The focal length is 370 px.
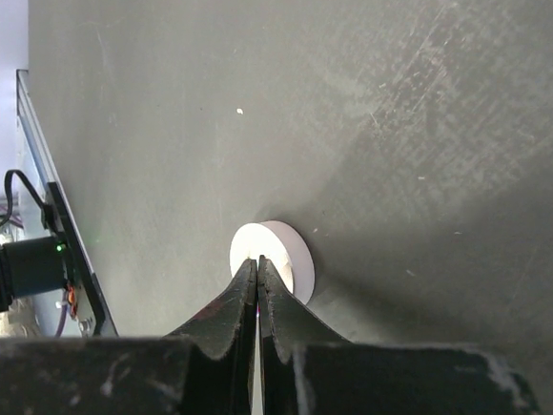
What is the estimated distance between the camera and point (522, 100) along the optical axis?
85 millimetres

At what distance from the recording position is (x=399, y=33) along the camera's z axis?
0.342ft

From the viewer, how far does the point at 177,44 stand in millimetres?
193

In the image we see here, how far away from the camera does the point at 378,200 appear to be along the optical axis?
0.12 meters

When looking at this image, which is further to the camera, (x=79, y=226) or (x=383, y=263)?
(x=79, y=226)

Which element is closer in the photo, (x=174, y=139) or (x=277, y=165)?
(x=277, y=165)

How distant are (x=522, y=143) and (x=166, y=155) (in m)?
0.18

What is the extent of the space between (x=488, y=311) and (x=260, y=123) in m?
0.10

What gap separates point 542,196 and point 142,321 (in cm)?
28.7

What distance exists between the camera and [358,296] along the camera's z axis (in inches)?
5.03

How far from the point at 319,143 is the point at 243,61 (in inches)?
2.13

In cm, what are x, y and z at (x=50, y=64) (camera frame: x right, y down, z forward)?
(-24.4, -15.4, 39.6)

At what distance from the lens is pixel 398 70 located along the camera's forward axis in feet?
0.35

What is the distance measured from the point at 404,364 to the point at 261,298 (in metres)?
0.07

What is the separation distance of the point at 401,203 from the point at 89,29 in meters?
0.29

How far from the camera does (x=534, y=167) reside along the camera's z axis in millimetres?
85

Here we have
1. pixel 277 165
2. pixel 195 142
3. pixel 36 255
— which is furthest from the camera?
pixel 36 255

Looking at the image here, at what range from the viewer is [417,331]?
0.11 m

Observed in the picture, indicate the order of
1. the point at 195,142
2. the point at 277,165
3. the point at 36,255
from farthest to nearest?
the point at 36,255 → the point at 195,142 → the point at 277,165

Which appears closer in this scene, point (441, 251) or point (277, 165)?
point (441, 251)

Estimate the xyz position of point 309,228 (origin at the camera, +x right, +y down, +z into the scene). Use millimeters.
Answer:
(12, 8, 141)

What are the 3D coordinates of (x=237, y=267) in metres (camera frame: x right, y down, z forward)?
(-0.017, 0.027, 0.167)

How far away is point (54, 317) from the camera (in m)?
0.58
